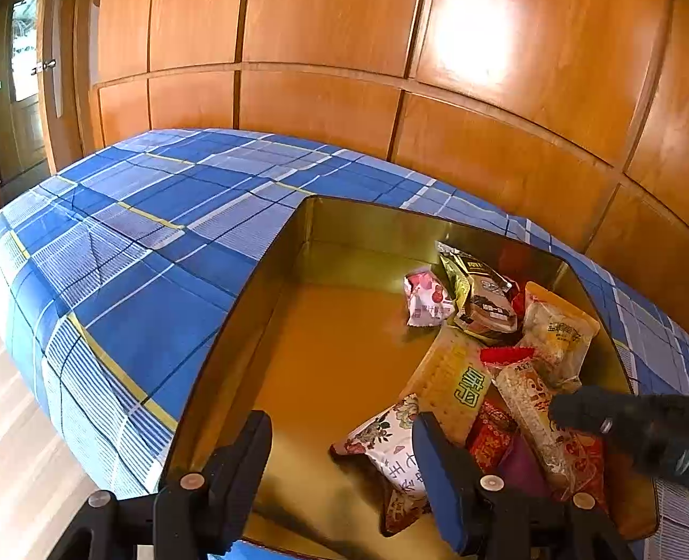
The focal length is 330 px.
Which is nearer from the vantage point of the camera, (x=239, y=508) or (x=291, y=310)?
(x=239, y=508)

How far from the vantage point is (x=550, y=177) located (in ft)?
1.505

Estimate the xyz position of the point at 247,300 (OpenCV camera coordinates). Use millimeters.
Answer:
(-60, 12, 198)

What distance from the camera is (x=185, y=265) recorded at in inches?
11.15

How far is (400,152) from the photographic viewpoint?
574mm

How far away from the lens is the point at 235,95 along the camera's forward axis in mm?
653

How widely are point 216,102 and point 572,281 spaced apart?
2.641 ft

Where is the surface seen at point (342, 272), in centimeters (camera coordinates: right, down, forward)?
(-0.2, -0.7, 30.3)

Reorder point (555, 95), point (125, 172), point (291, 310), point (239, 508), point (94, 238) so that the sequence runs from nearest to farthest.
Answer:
1. point (239, 508)
2. point (291, 310)
3. point (94, 238)
4. point (555, 95)
5. point (125, 172)

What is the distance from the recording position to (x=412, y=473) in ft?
0.434

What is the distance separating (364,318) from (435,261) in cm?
11.1

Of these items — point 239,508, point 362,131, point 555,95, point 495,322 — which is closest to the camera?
point 239,508

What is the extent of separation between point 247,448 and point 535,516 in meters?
0.083

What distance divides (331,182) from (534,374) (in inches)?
14.32

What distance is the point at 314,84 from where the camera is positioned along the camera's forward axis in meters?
0.568

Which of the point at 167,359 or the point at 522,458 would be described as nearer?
the point at 522,458

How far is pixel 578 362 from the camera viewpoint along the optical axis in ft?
0.675

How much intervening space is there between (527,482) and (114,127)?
1396 millimetres

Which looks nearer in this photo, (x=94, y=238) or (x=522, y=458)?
(x=522, y=458)

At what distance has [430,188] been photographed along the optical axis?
0.495 meters

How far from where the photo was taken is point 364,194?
437 millimetres

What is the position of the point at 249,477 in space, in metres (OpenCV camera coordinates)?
(-0.028, 0.056, 0.079)

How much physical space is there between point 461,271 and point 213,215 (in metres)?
0.275
